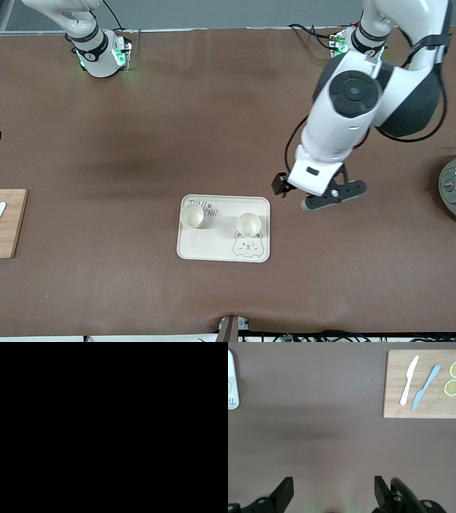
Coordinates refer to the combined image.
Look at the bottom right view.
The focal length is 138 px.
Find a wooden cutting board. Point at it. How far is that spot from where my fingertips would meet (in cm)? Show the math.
Where the fingertips would meet: at (333, 478), depth ≈ 16.4 cm
Wooden cutting board: at (395, 395), depth ≈ 51.3 cm
Forward = object depth - fingertip depth = 51.3 - 16.4 = 34.9 cm
Right of the fingertips ≈ 20.7 cm
Down from the fingertips ≈ -18.1 cm
Straight-line distance = √(forward² + right² + down²) = √(34.9² + 20.7² + (-18.1)²) = 44.4 cm
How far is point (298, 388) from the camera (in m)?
0.52
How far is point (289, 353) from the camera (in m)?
0.49
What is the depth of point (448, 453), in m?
0.58
